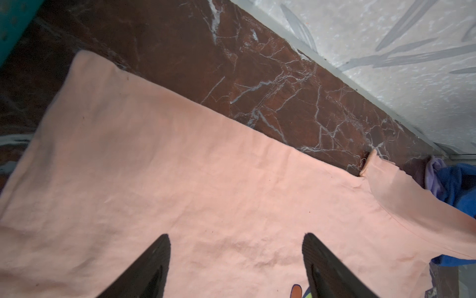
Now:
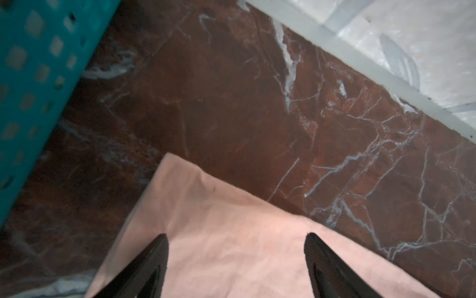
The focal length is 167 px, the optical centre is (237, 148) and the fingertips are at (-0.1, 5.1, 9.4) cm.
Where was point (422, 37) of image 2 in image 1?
[305, 8]
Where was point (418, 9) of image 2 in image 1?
out of view
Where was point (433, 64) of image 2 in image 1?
[317, 29]
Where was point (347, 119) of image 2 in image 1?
[259, 56]
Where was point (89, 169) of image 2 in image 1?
[60, 56]
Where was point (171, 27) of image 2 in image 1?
out of view
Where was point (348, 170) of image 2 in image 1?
[262, 91]
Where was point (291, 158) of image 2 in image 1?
[219, 75]
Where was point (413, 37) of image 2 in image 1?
[300, 7]
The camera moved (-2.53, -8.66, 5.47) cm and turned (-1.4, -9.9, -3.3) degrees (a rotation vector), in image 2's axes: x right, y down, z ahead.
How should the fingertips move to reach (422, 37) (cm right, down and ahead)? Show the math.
Same point in image 1: (305, 8)
Lens distortion: small
With the camera's turn undone = (305, 8) rotated by (1.4, 9.9, 3.3) degrees = (353, -8)
Shift in x = 353 - 422 = -69 px
Pixels from centre = 353 - 237 = 116 px
Depth = (focal length × move right - pixels from centre × move ahead) / shift = (167 × (-2.53) - 116 × 5.47) / (-69) = (-422.51 - 634.52) / (-69) = -1057.03 / (-69) = 15.3 cm
Right of the camera ≈ 17.0 cm
Down from the camera ≈ -9.4 cm
Offset = (right, down, depth) - fingertips = (17.0, -9.4, 15.3) - (-0.1, 5.1, 9.4) = (17.1, -14.5, 5.9) cm
Between the fingers? no
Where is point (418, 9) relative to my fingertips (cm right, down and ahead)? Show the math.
Same point in image 1: out of view, so can't triangulate
Depth ≈ 13.1 cm
Right of the camera ≈ 14.3 cm
Down from the camera ≈ -10.2 cm
Offset = (right, down, depth) - fingertips = (14.3, -10.2, 13.1) - (-0.1, 5.1, 9.4) = (14.4, -15.3, 3.7) cm
Between the fingers? no
